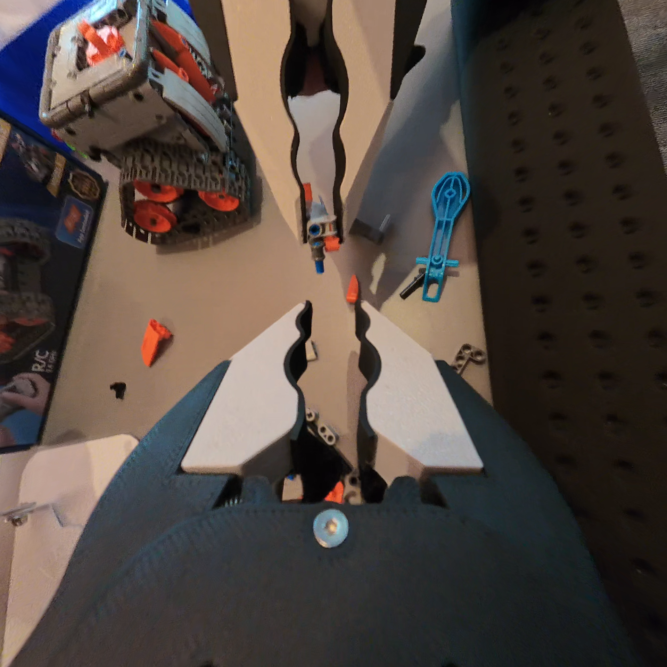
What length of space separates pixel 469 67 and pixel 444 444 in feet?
0.908

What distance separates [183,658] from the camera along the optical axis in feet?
0.120

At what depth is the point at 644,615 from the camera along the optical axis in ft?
0.410

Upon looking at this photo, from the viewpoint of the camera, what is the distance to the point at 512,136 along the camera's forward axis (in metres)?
0.185

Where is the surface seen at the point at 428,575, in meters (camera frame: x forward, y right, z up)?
(0.044, 0.015, -0.038)

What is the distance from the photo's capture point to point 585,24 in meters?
0.186

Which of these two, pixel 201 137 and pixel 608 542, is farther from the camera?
pixel 201 137

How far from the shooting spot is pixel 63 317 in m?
0.312

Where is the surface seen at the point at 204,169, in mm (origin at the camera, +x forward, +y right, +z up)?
(230, -106, 135)

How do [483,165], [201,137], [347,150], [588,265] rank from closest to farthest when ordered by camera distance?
[347,150] < [588,265] < [483,165] < [201,137]

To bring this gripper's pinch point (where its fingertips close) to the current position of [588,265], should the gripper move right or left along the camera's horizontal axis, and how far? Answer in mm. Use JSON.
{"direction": "right", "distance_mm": 144}

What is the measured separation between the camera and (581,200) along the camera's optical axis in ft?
0.543

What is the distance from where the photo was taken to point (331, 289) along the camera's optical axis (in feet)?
0.747

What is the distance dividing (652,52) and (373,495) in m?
1.581

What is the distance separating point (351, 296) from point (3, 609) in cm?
44.2

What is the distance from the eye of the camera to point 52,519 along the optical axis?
0.858 feet

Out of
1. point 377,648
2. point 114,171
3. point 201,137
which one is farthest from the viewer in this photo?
point 114,171

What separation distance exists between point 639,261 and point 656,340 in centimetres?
4.4

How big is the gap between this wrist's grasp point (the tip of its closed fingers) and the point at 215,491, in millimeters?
108

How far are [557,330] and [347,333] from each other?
0.129 meters

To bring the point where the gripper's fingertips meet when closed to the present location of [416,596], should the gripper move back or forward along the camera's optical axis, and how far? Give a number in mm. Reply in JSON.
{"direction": "back", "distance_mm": 110}

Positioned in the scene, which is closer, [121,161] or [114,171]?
[121,161]

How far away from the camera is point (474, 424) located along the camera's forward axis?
0.072 meters

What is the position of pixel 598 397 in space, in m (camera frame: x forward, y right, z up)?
(0.145, 0.138, -0.033)

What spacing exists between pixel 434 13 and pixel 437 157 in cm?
14.8

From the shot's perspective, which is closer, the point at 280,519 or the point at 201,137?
the point at 280,519

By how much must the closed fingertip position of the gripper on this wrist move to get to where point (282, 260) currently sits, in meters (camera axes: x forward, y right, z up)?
(0.096, -0.045, 0.049)
